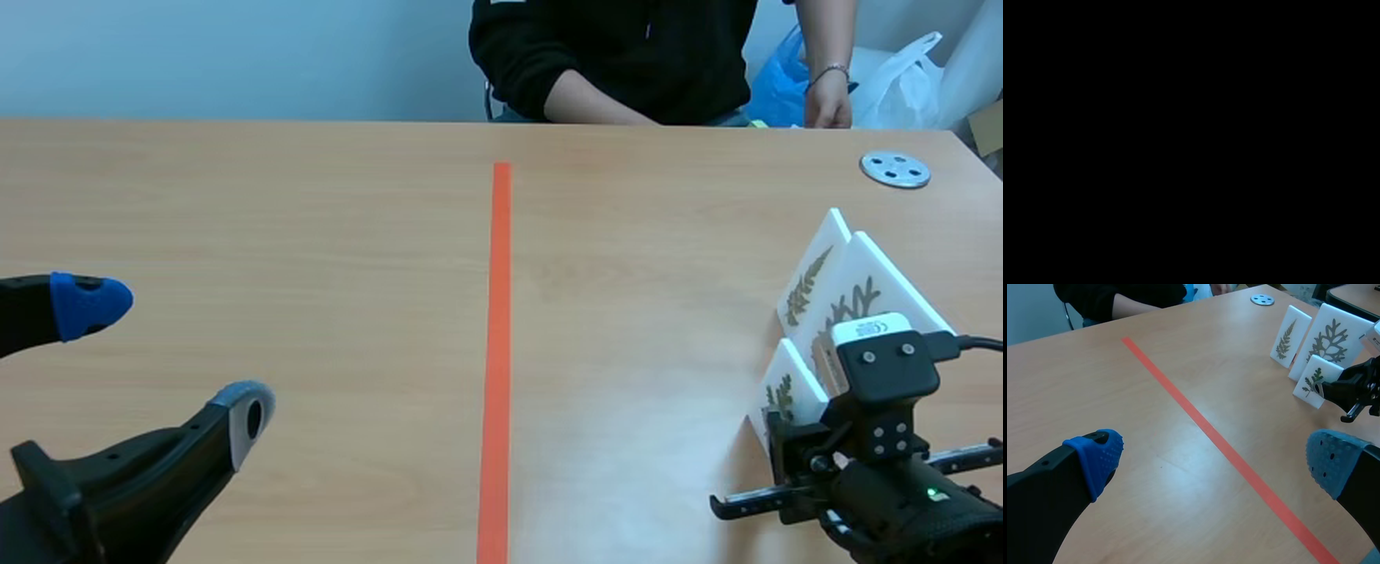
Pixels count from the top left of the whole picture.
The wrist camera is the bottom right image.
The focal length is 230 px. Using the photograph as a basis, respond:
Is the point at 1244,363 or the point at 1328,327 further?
the point at 1244,363

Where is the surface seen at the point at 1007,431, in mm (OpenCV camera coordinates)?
(-292, 12, 365)

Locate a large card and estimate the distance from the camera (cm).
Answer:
(1329, 338), 40.0 cm

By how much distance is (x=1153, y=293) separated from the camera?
0.818m

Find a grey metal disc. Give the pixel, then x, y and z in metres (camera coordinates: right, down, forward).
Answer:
(1262, 298), at (0.223, -0.402, 0.748)

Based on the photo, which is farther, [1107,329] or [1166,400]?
[1107,329]

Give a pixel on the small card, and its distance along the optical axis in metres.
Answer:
(1312, 380), 0.412 metres

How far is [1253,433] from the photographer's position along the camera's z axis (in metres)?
0.389

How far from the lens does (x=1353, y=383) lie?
31.9 centimetres

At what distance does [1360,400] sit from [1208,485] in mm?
243

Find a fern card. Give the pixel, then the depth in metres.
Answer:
(1288, 337), 0.483 metres

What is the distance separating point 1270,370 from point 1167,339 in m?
0.251

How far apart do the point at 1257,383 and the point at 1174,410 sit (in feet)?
0.608

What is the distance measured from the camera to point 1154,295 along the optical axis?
32.39 inches

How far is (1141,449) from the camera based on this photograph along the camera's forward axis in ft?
1.168

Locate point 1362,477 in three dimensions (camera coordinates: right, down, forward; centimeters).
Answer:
(5.8, 1.8, 7.8)

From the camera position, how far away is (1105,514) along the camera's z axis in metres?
0.291

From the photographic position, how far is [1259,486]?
326mm

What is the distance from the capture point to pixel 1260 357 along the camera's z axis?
0.534m

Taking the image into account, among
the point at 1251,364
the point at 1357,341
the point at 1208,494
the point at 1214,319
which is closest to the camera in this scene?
the point at 1208,494

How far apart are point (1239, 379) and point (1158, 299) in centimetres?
55.1
